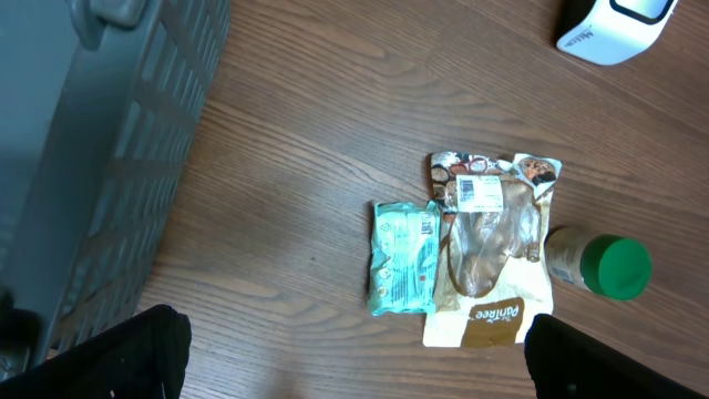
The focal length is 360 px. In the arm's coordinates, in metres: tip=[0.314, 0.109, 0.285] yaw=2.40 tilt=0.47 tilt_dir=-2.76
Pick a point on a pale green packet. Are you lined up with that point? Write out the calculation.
Pale green packet: pixel (407, 223)
Where the gripper would land: (296, 221)
Gap right in the image ≈ 0.115 m
Gap up in the image ≈ -0.002 m
Image right, in the arm's axes = (cos(yaw), sin(yaw)) = (cos(2.40), sin(2.40)) = (-0.737, 0.675)
Image up, in the arm's axes = (-sin(yaw), cos(yaw)) = (-0.675, -0.737)
Move = gap right · image right + gap up · image up = 0.115 · (-0.737, 0.675) + (-0.002) · (-0.675, -0.737) = (-0.083, 0.079) m
Target = tip + move = (0.314, 0.109) + (-0.083, 0.079) = (0.231, 0.188) m
Distance to move = √((-0.083)² + 0.079²) = 0.115 m
Lined up (within 0.02 m)? 0.115 ≥ 0.02, so no
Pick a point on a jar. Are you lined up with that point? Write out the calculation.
Jar: pixel (599, 261)
Where the gripper would land: (296, 221)
Gap right in the image ≈ 0.302 m
Gap up in the image ≈ -0.037 m
Image right, in the arm's axes = (cos(yaw), sin(yaw)) = (cos(2.40), sin(2.40)) = (-0.737, 0.675)
Image up, in the arm's axes = (-sin(yaw), cos(yaw)) = (-0.675, -0.737)
Move = gap right · image right + gap up · image up = 0.302 · (-0.737, 0.675) + (-0.037) · (-0.675, -0.737) = (-0.198, 0.231) m
Target = tip + move = (0.314, 0.109) + (-0.198, 0.231) = (0.116, 0.340) m
Distance to move = √((-0.198)² + 0.231²) = 0.304 m
Lined up (within 0.02 m)? 0.304 ≥ 0.02, so no
